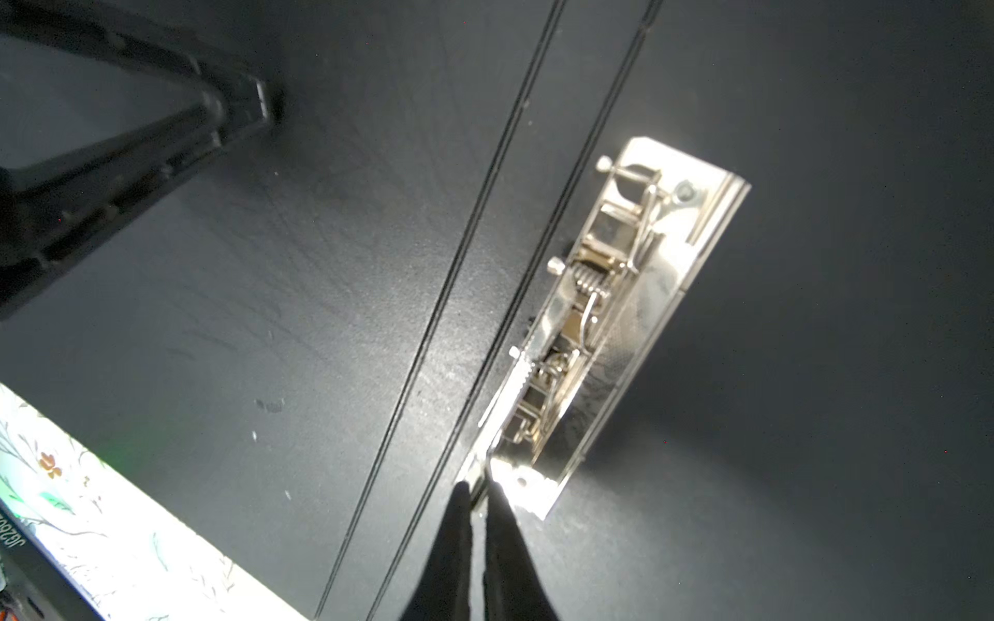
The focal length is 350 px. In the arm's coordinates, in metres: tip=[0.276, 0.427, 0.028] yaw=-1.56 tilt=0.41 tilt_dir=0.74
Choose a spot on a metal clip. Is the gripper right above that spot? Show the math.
Metal clip: at (668, 203)
Where the gripper would land: (485, 477)
Gap right in the picture ~ 0.044 m
Gap up in the picture ~ 0.073 m
Picture right, in the arm's axes = (cos(yaw), sin(yaw)) = (cos(-1.56), sin(-1.56)) = (0.011, -1.000)
Picture up, in the arm's axes = (-sin(yaw), cos(yaw)) = (1.000, 0.011)
Move = gap right * picture right + gap up * picture up = 0.044 * (0.011, -1.000) + 0.073 * (1.000, 0.011) = (0.073, -0.043) m
New position = tip + move = (0.276, 0.427) + (0.073, -0.043) = (0.349, 0.384) m
Length of the move = sqrt(0.073**2 + (-0.043)**2) = 0.085 m
Lined up (within 0.02 m)? 0.085 >= 0.02, so no
